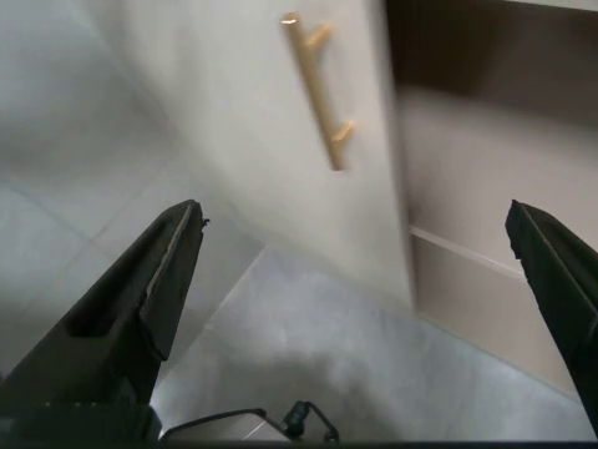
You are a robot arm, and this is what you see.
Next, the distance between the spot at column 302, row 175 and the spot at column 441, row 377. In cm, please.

53.2 centimetres

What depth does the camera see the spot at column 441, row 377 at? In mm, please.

789 millimetres

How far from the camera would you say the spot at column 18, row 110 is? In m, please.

0.536 metres

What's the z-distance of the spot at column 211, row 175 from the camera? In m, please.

0.768 metres

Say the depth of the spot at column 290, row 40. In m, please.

0.286 metres

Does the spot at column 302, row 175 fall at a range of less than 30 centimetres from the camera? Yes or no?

no

